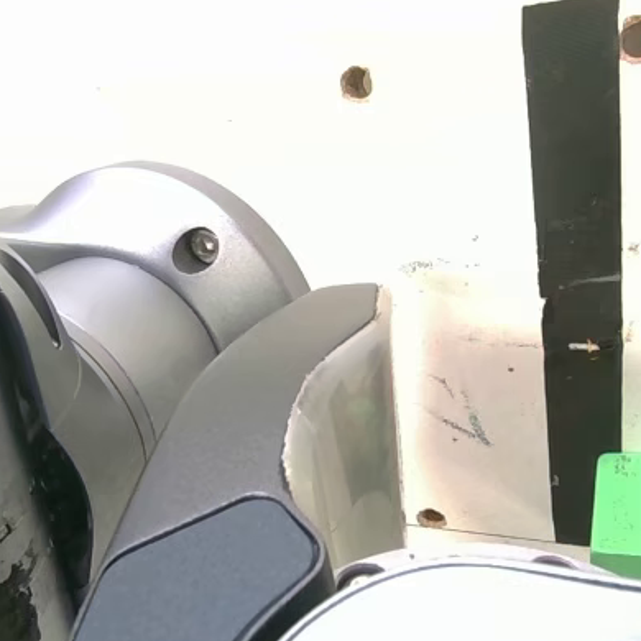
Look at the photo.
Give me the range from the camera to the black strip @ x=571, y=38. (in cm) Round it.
14
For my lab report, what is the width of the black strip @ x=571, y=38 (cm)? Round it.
2
